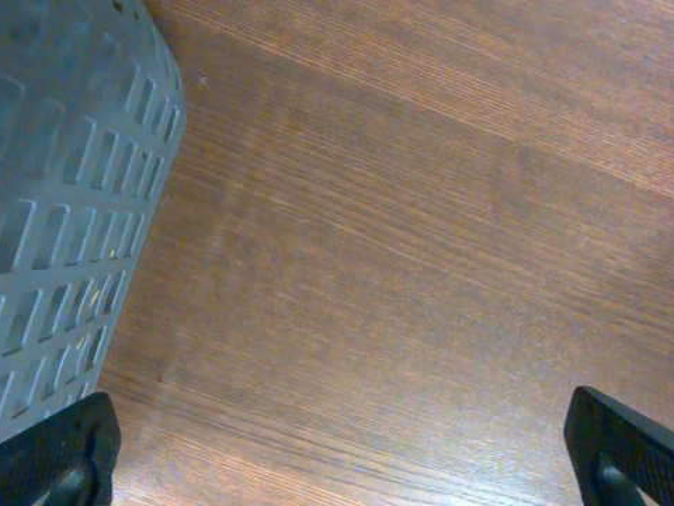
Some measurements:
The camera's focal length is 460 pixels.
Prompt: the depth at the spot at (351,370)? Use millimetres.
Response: 327 millimetres

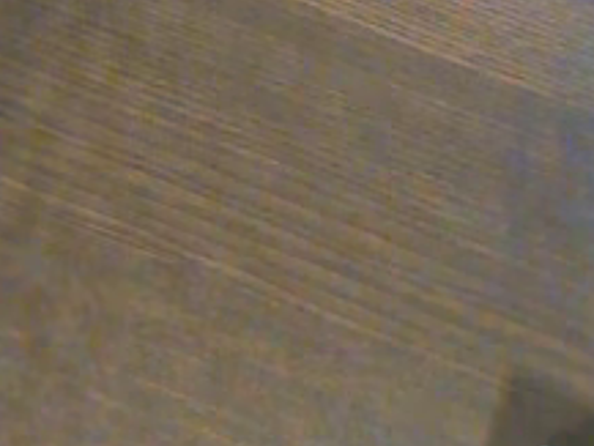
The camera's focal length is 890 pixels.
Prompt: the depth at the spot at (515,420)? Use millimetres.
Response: 329 millimetres

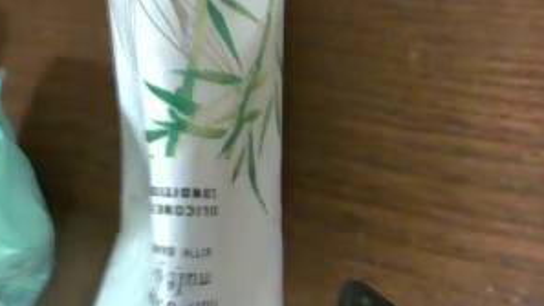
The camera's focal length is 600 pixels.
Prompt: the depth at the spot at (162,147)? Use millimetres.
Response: 130 millimetres

